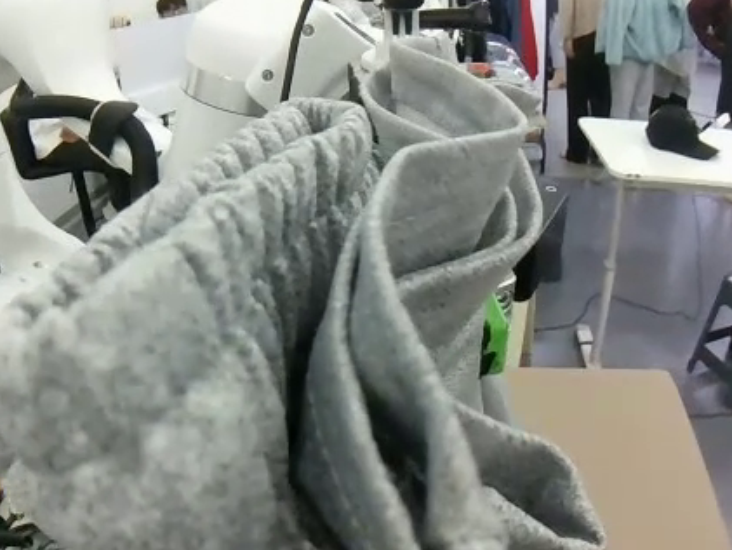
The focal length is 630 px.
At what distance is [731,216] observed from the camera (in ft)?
11.483

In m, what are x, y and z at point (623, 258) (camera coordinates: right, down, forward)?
(1.317, -0.090, 3.054)

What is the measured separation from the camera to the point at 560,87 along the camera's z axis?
14.986 feet

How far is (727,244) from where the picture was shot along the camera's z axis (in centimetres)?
315.7

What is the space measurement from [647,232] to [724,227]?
572 millimetres

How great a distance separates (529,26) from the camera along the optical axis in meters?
3.766

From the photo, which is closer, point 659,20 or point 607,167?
point 607,167

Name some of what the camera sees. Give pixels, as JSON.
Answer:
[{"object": "bunched fabric", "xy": [292, 416]}]

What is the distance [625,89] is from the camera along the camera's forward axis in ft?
11.428

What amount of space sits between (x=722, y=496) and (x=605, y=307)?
2.505 feet

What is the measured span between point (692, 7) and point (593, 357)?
8.052 feet

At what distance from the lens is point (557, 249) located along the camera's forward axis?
9.407ft

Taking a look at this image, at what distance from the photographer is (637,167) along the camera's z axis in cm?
164.2

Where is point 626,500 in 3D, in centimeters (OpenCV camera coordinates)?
(30.1, 25.5, 65.1)

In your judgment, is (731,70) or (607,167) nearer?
(607,167)

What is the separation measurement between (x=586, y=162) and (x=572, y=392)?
12.438 feet

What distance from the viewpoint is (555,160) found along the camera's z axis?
432.1cm

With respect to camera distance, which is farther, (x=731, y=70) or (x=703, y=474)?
(x=731, y=70)
